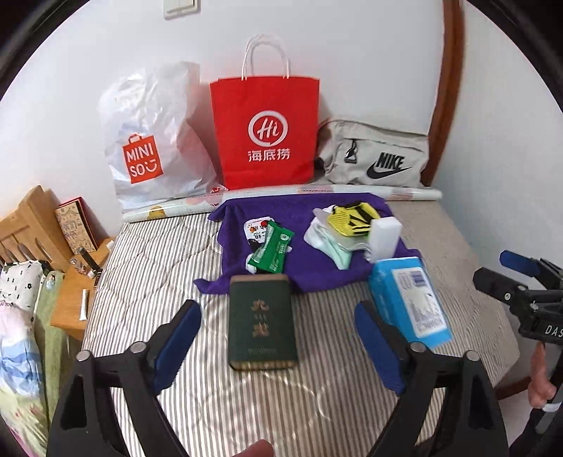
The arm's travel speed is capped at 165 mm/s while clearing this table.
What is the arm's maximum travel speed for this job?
165 mm/s
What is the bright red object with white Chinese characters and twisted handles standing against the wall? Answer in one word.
bag
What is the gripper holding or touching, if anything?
nothing
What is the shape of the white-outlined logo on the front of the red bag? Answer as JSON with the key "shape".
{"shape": "oval"}
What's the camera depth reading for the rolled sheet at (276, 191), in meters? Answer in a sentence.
From where the picture was taken, the rolled sheet at (276, 191) is about 0.459 m away.
